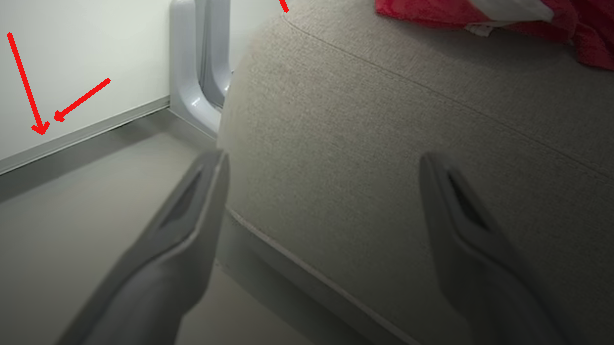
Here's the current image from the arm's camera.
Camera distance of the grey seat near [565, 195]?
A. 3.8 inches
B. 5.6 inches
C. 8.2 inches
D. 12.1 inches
D

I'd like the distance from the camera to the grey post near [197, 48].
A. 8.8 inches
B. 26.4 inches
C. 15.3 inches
B

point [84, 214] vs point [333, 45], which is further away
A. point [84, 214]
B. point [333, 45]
A

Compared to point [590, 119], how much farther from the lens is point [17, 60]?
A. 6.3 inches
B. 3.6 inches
A

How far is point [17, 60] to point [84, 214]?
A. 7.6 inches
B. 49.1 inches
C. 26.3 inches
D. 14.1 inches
A

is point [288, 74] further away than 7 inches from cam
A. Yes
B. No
A

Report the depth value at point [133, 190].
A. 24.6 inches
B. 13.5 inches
A

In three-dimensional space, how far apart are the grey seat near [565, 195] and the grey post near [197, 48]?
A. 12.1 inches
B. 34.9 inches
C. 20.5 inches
C

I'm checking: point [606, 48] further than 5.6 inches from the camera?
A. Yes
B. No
A

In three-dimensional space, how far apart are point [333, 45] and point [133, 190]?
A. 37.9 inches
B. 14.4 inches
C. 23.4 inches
B

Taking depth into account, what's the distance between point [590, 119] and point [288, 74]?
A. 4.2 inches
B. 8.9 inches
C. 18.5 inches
B

